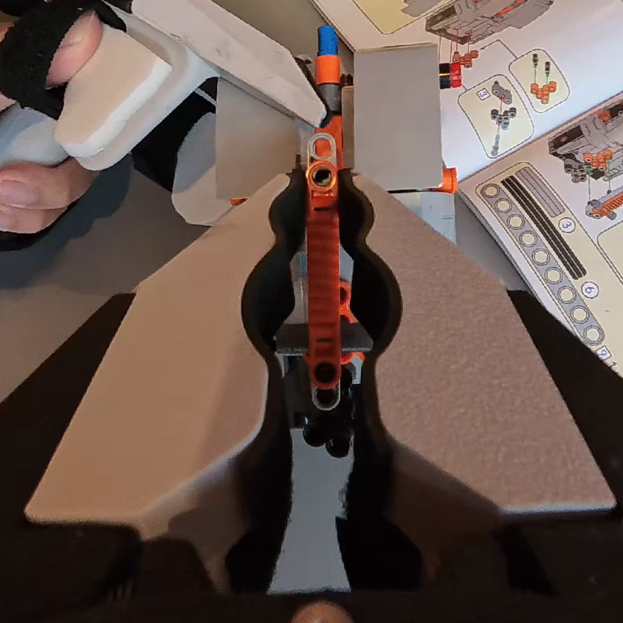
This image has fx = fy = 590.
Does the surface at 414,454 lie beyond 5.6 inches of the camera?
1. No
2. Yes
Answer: 1
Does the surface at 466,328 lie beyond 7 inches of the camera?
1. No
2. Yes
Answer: 1
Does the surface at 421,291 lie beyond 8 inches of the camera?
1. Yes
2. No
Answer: 2
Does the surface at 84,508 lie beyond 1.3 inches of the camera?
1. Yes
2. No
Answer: 1
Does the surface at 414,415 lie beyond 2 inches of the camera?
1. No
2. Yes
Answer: 2
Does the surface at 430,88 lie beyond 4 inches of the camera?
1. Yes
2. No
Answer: 1
